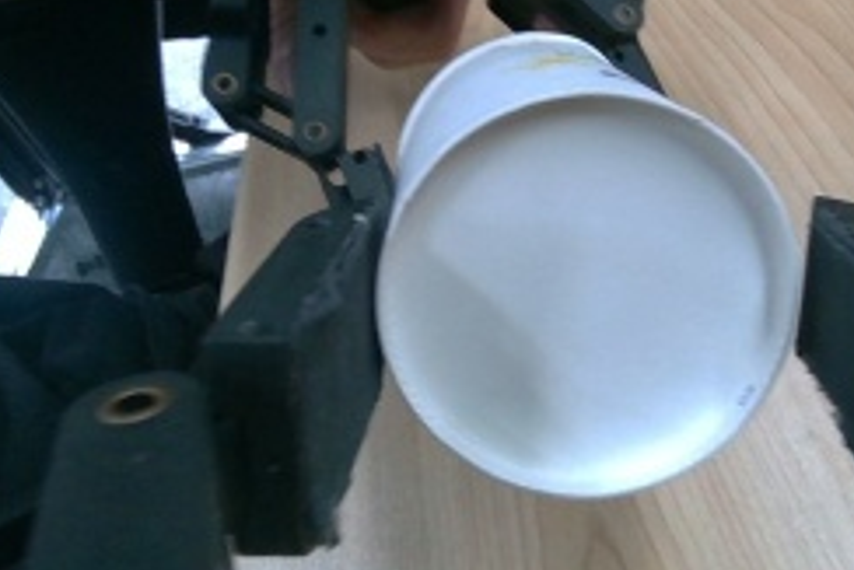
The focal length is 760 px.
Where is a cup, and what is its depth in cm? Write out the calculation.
Position in the image: (589, 291)
Edge pixels: (461, 453), (681, 108)
Span in the image = √((681 - 461)² + (453 - 108)²) = 409 px
True span ≈ 4.9 cm
Distance from the camera = focal length × true span / span in the image = 760 × 4.9 / 409 = 9.1 cm
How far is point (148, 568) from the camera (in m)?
0.05
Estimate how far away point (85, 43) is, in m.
0.40
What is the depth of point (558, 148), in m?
0.09
